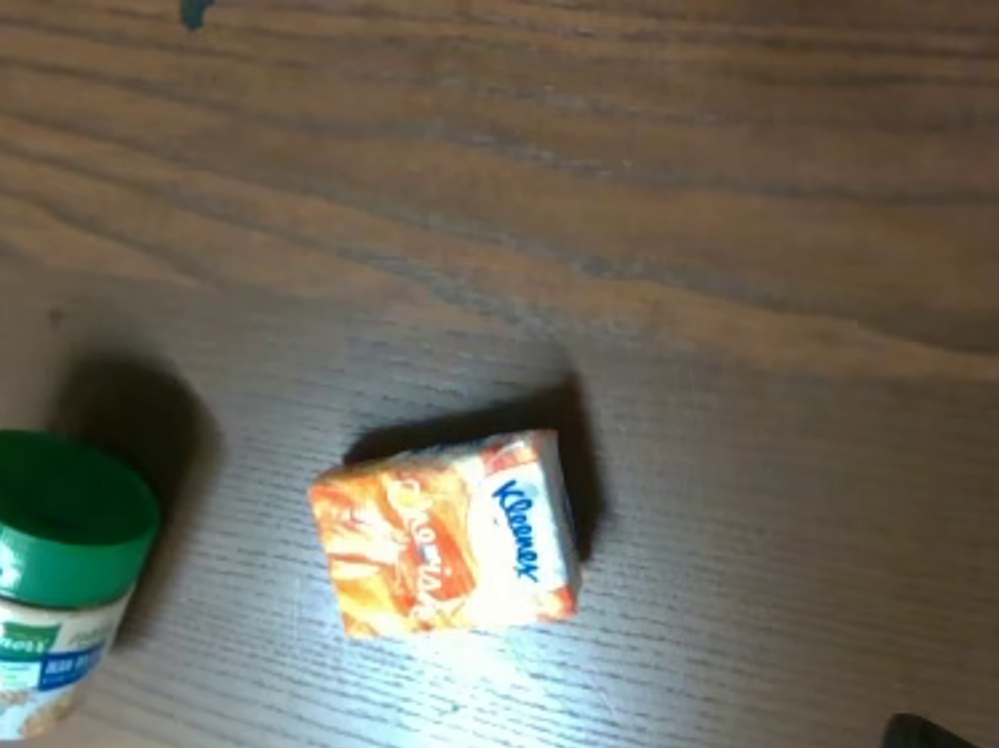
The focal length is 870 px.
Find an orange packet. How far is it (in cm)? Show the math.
Location: (444, 519)
Endpoints: (328, 566), (570, 520)
Size in the image = √((570 - 328)² + (566 - 520)²) = 246 px
Actual size ≈ 7.4 cm
Distance from the camera = focal length × actual size / size in the image = 870 × 7.4 / 246 = 26.2 cm
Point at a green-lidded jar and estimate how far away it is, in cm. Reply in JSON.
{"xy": [46, 519], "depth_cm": 26.0}
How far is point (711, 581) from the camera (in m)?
0.260
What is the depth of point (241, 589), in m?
0.307
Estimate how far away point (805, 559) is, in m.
0.251
